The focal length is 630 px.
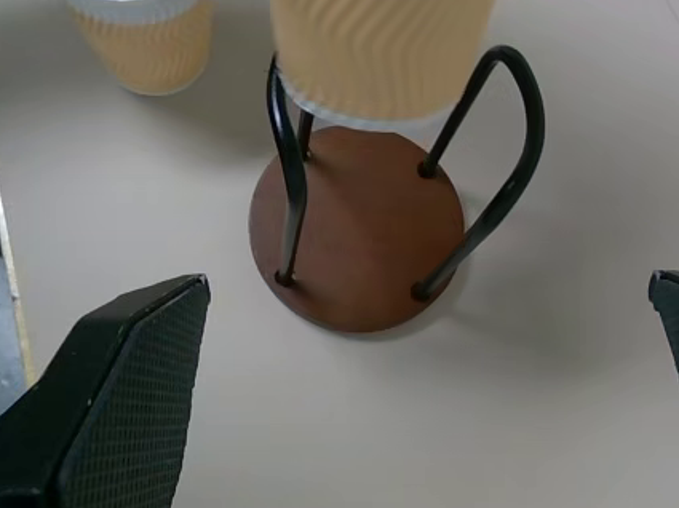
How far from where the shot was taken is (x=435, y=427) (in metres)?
0.288

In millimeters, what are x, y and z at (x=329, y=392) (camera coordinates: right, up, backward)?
(-4, -62, -288)

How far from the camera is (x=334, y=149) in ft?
1.027

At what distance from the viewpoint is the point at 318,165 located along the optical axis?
0.310m

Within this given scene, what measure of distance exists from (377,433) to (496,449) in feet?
0.181

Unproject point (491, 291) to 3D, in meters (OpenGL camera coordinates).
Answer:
(0.074, -0.018, -0.305)

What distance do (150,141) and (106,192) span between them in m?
0.033

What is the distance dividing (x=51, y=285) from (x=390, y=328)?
0.155 metres

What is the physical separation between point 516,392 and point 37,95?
27.3cm

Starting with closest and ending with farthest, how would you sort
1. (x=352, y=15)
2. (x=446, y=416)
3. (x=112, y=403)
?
(x=112, y=403) < (x=352, y=15) < (x=446, y=416)

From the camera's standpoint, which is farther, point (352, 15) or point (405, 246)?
point (405, 246)

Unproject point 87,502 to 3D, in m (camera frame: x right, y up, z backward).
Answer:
(-0.024, -0.024, -0.062)

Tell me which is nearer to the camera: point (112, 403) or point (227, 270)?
point (112, 403)

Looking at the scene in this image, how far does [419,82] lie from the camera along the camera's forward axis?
17.0 centimetres

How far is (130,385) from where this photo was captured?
0.238ft

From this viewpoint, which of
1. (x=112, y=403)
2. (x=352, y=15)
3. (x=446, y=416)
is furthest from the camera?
(x=446, y=416)

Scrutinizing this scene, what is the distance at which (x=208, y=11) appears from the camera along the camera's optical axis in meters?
0.277

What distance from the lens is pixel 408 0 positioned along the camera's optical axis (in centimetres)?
14.4

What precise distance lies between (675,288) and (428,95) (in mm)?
98

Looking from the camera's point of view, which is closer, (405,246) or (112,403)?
(112,403)

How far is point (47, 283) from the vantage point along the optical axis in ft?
0.949

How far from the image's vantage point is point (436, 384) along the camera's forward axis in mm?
293
